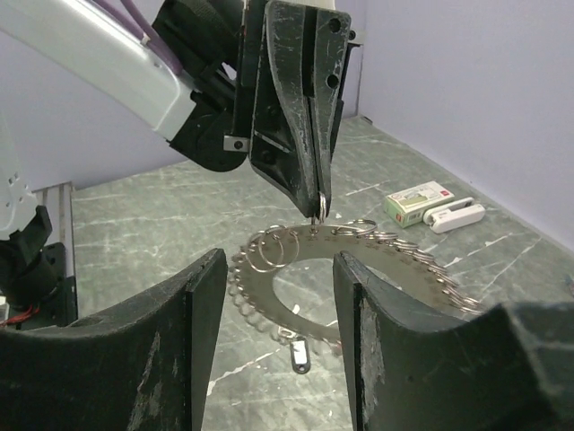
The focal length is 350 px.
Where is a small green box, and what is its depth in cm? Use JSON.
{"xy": [405, 206], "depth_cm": 59.8}
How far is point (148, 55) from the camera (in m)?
0.278
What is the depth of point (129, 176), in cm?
75.0
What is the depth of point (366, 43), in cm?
86.2
